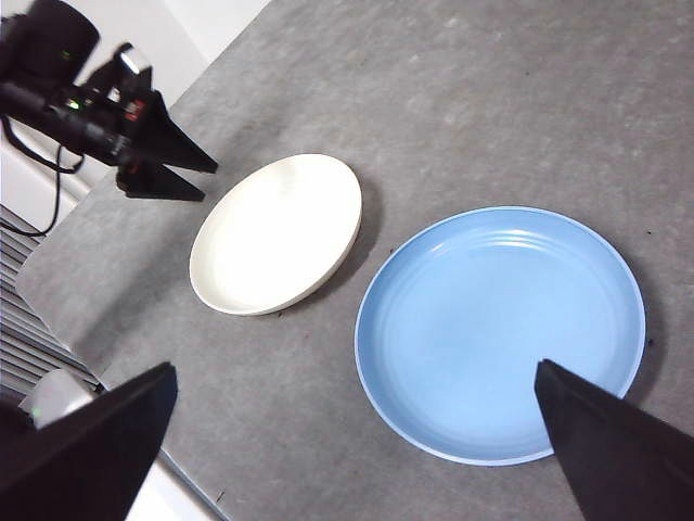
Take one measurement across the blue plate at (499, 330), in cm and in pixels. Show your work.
Physical size ≈ 19.6 cm
Opposite edges: (386, 422), (609, 243)
Size in the image = √((609 − 386)² + (422 − 243)²) = 286 px
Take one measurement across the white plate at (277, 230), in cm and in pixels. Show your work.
Physical size ≈ 19.7 cm
Opposite edges: (208, 305), (347, 166)
Size in the image = √((347 − 208)² + (305 − 166)²) = 197 px
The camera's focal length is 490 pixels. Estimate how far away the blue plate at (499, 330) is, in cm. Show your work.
Depth = focal length × physical size ÷ size in the image = 490 × 19.6 ÷ 286 = 33.6 cm
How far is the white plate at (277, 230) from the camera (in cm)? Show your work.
Depth = focal length × physical size ÷ size in the image = 490 × 19.7 ÷ 197 = 49.0 cm
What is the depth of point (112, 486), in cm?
9.6
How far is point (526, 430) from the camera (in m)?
0.313
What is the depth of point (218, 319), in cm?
49.5
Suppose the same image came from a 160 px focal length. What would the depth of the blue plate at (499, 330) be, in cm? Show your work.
Depth = focal length × physical size ÷ size in the image = 160 × 19.6 ÷ 286 = 11.0 cm
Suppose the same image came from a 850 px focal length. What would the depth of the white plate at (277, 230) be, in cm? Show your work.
Depth = focal length × physical size ÷ size in the image = 850 × 19.7 ÷ 197 = 85.0 cm
